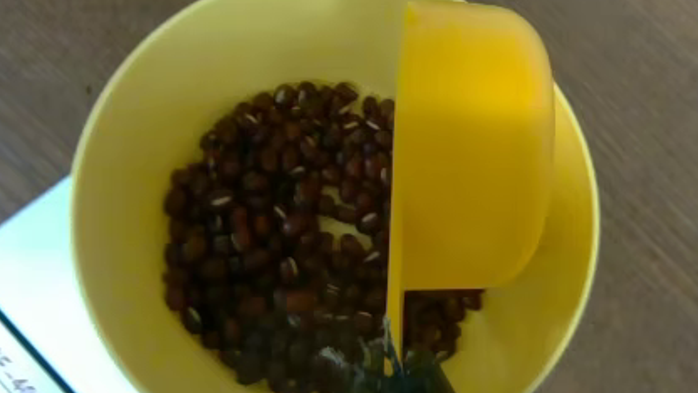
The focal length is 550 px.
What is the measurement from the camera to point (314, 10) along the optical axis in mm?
148

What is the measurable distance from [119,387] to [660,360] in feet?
0.633

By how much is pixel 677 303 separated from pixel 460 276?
0.508ft

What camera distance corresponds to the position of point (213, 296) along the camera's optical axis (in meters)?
0.148

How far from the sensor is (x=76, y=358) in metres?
0.169

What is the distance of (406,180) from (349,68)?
68 millimetres

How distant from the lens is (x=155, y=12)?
229 millimetres

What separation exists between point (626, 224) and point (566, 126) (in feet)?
0.370

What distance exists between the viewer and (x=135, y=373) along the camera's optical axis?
4.47 inches

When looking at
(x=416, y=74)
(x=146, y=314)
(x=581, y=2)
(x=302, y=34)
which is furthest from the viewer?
(x=581, y=2)

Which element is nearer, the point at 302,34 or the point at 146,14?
the point at 302,34

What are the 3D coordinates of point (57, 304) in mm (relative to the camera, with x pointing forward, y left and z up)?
(173, 86, -32)

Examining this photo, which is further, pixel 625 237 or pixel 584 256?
pixel 625 237

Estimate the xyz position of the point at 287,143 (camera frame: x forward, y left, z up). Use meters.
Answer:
(0.160, 0.017, 0.015)

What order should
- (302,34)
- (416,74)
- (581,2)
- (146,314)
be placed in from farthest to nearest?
(581,2), (302,34), (146,314), (416,74)

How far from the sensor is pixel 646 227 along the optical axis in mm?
222

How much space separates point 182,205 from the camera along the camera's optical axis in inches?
6.03

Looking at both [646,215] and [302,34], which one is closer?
[302,34]

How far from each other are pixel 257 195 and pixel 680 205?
0.605 ft

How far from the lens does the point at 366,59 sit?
0.531 ft

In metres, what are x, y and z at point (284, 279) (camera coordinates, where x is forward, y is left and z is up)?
(0.151, 0.017, -0.022)

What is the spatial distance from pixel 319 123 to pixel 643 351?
15.6 cm

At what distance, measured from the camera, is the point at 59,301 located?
173mm
